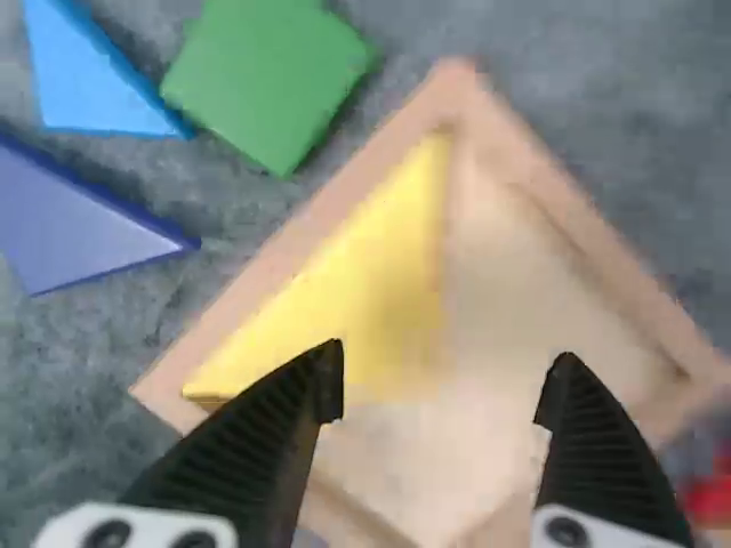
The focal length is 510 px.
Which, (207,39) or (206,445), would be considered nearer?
(206,445)

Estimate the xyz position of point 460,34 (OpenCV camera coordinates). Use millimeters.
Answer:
(20, -56, 121)

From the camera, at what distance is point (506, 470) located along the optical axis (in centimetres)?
15.9

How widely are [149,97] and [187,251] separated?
0.038 meters

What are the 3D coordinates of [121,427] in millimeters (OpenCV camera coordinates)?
(-78, 47, 159)

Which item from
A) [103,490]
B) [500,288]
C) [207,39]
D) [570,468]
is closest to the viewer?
[570,468]

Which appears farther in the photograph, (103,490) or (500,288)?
(103,490)

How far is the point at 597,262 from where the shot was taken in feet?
0.430

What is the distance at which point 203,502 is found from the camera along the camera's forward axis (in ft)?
0.258

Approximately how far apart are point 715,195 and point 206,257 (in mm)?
135

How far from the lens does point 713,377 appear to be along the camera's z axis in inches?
5.59

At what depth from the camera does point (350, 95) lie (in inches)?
4.95

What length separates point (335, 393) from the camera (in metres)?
0.116

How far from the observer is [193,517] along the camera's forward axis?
7.4cm

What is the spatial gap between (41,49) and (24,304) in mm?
70

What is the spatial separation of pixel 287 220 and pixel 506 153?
0.058m

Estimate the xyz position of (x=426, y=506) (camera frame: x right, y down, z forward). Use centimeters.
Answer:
(1.6, 7.3, 16.3)

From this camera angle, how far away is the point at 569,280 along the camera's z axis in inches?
5.51

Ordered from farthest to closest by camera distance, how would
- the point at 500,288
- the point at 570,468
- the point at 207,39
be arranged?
the point at 500,288, the point at 207,39, the point at 570,468

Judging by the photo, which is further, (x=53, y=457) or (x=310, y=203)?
(x=53, y=457)

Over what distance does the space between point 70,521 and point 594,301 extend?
0.127 m

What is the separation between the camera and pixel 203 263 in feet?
0.461

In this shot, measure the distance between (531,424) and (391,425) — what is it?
42 mm
